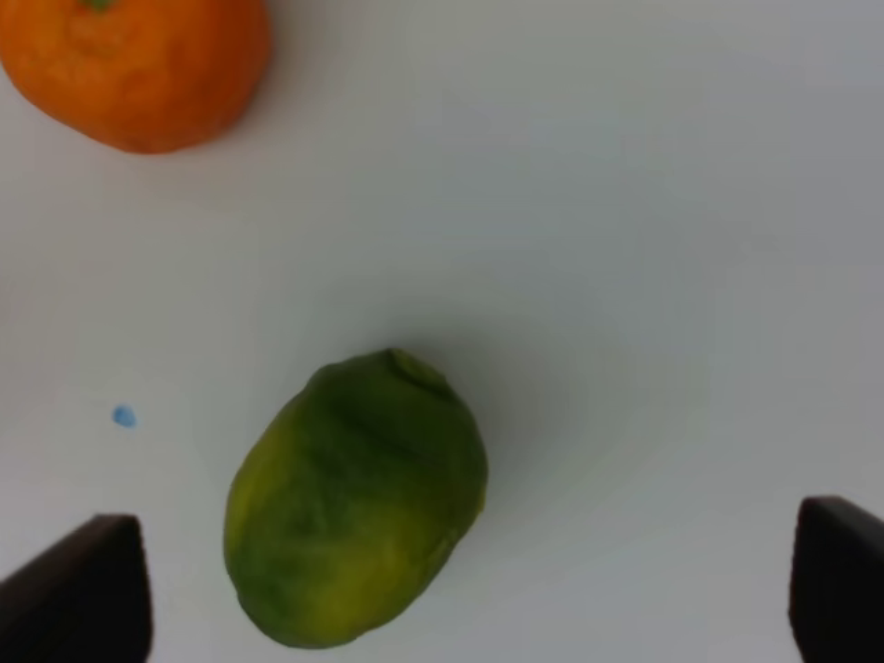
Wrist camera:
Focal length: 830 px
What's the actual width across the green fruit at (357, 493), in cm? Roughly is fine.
8 cm
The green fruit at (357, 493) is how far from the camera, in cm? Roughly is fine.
21 cm
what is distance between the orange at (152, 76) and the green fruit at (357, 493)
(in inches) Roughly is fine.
5 in
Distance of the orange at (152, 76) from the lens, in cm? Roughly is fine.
22 cm
